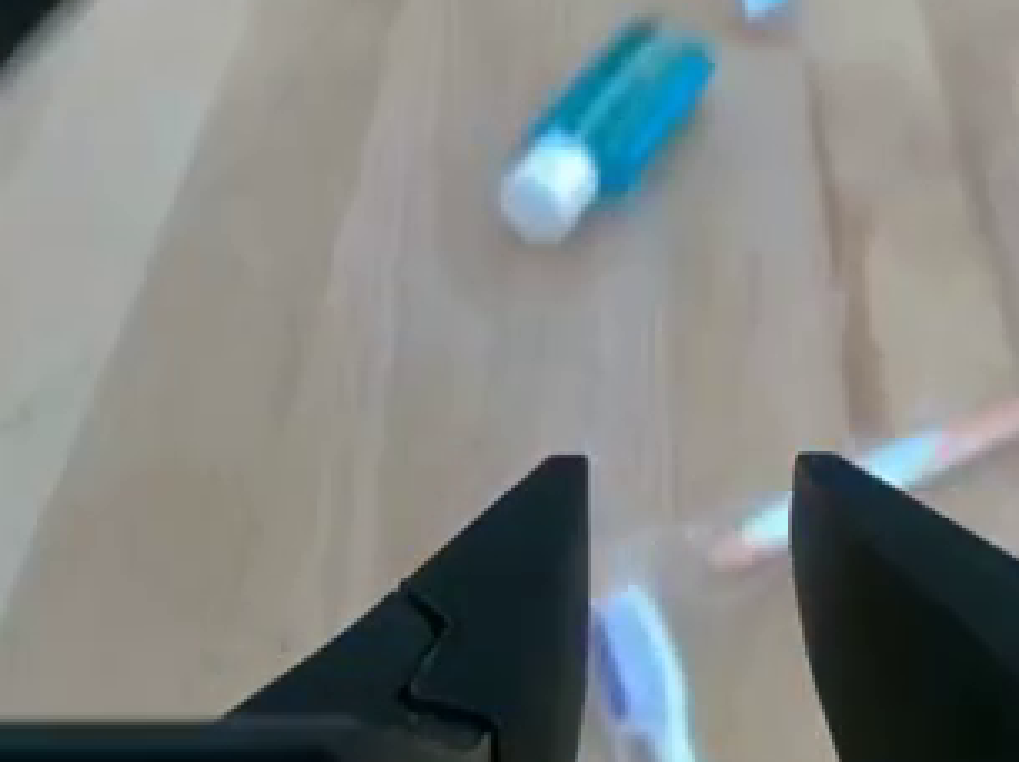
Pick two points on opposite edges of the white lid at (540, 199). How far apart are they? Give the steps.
Physical span: about 3.0 cm
Endpoints: (515, 232), (582, 149)
Span in the image = sqrt((582 - 515)^2 + (232 - 149)^2) = 107 px
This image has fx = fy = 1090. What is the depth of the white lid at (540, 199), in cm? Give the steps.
Depth = focal length * physical span / span in the image = 1090 * 3.0 / 107 = 30.6 cm
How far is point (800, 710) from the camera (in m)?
0.228
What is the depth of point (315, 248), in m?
0.294
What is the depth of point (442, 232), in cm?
30.3
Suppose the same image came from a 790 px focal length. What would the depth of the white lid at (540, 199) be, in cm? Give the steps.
Depth = focal length * physical span / span in the image = 790 * 3.0 / 107 = 22.1 cm
